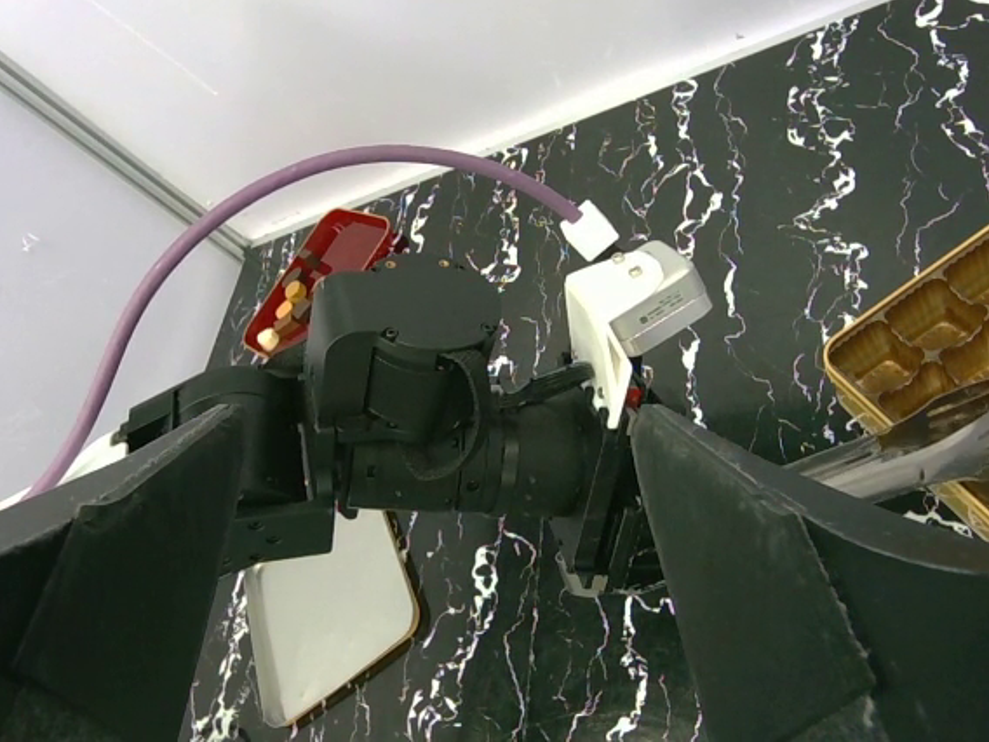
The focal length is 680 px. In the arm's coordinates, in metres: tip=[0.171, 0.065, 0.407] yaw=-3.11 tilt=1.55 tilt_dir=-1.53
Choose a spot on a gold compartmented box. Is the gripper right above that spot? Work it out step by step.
Gold compartmented box: at (923, 342)
Going straight down, the gripper lands at: (819, 700)
Offset right in the picture ≈ 0.133 m
Offset up in the picture ≈ 0.191 m
Picture right, in the arm's axes = (cos(yaw), sin(yaw)) = (cos(-3.11), sin(-3.11)) = (-1.000, -0.032)
Picture up, in the arm's axes = (-sin(yaw), cos(yaw)) = (0.032, -1.000)
Move = offset right · picture right + offset up · picture up = 0.133 · (-1.000, -0.032) + 0.191 · (0.032, -1.000) = (-0.127, -0.195) m
New position = tip + move = (0.171, 0.065) + (-0.127, -0.195) = (0.044, -0.130) m
Length of the move = √((-0.127)² + (-0.195)²) = 0.233 m
Lined up (within 0.02 m)? 0.233 ≥ 0.02, so no
